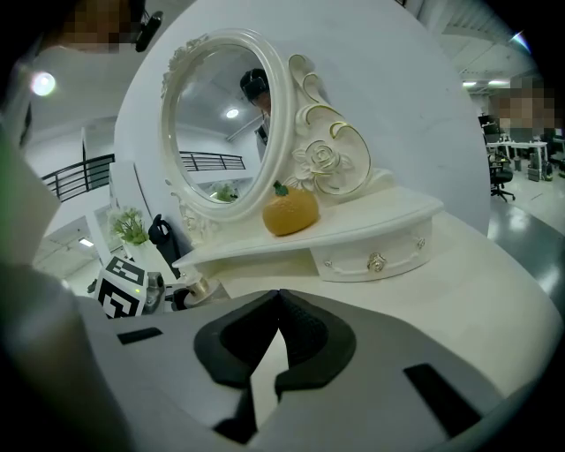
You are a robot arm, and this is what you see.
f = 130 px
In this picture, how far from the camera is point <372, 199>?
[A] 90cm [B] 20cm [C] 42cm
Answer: [B] 20cm
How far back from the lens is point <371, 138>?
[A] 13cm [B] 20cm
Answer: [B] 20cm
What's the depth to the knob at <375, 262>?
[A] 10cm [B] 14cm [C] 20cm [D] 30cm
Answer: [B] 14cm
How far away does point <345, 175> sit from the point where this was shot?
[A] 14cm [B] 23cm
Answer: [B] 23cm
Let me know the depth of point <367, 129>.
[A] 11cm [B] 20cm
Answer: [B] 20cm
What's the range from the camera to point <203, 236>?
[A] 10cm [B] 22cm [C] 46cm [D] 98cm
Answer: [C] 46cm
